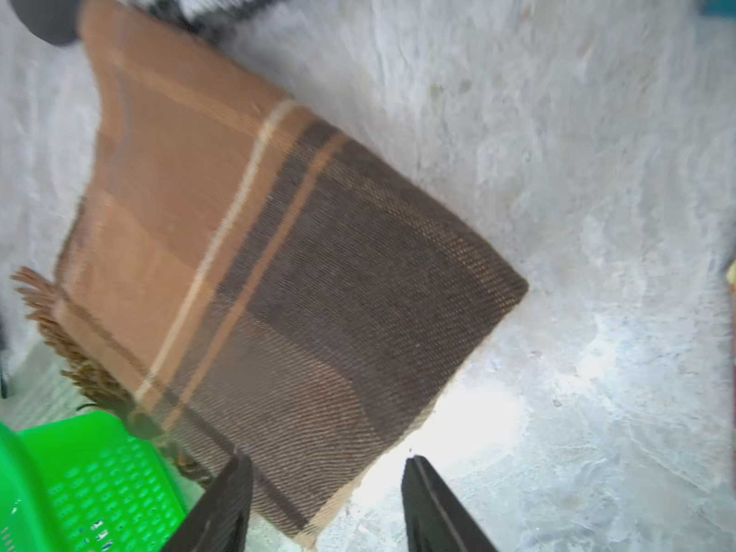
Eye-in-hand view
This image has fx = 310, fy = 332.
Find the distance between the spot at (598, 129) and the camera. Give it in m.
0.153m
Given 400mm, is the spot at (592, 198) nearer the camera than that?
Yes
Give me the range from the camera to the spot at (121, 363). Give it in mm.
208mm
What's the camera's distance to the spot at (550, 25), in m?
0.153m
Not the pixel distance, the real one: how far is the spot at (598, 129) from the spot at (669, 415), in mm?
125mm
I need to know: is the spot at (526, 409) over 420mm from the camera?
No
